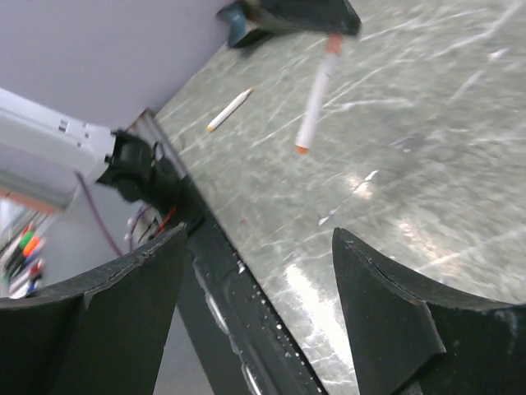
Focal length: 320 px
How far to the side of the end effector does the white pen near column 316, row 95 lie, in cm? Round it. Format: JSON Count right as positive.
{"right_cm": 5}

how far ahead of the gripper tips is the white pen near column 316, row 95 along its axis
Measure in cm. Round it. Format: JSON
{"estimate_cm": 17}

